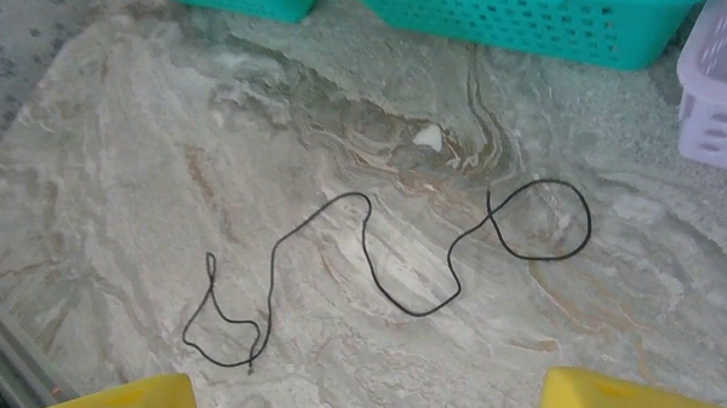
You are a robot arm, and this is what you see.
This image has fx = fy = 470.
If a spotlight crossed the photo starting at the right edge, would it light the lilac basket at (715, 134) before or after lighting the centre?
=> Before
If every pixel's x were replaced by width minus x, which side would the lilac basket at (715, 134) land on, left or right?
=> Left
